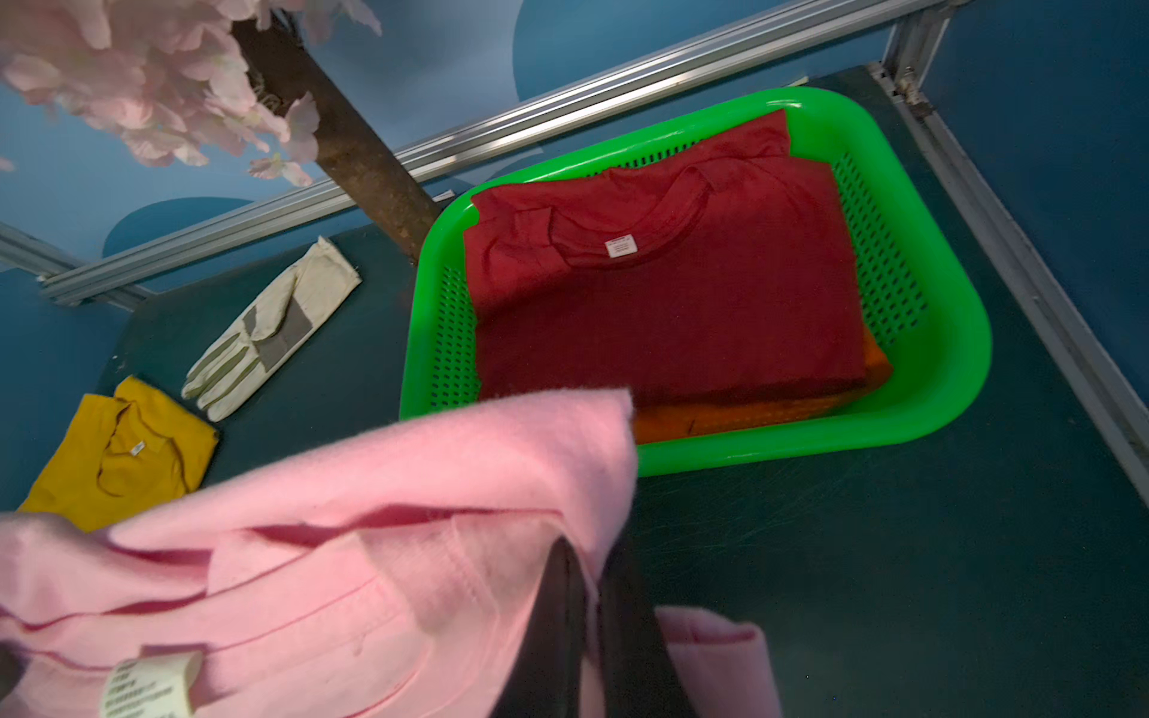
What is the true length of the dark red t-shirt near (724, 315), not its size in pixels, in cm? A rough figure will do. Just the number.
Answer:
31
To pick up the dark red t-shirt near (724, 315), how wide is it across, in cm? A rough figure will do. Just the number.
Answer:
20
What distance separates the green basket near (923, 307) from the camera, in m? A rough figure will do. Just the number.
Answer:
0.24
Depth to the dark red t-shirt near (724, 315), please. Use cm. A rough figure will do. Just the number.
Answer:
32
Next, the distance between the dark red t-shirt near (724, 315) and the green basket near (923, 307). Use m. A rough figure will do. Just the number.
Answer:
0.12
